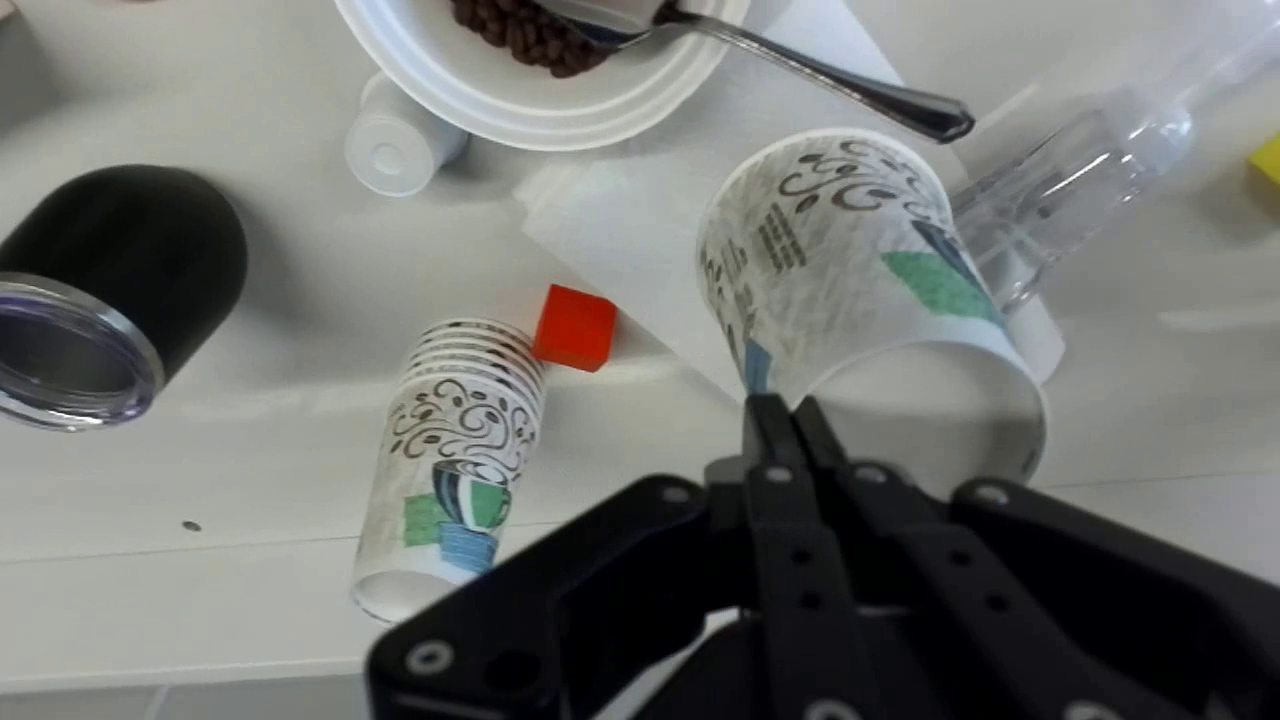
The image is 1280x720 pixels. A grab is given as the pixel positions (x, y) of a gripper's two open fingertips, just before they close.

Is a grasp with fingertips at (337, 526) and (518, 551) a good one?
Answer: Yes

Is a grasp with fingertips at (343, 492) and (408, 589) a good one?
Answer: Yes

